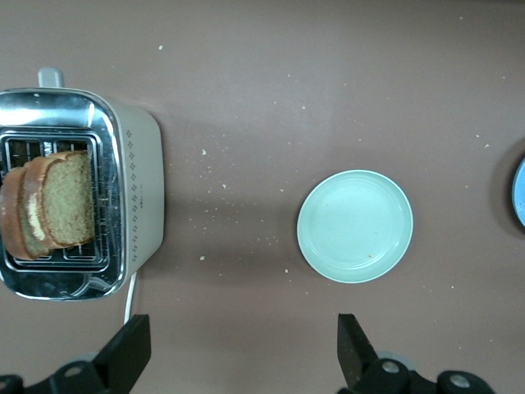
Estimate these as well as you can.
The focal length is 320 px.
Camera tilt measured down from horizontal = 81°
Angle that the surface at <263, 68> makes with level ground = 0°
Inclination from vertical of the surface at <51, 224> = 10°
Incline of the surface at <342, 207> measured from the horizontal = 1°
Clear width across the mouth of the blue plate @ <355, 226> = 18.7 centimeters
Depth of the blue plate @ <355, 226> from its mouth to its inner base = 1.1 centimeters
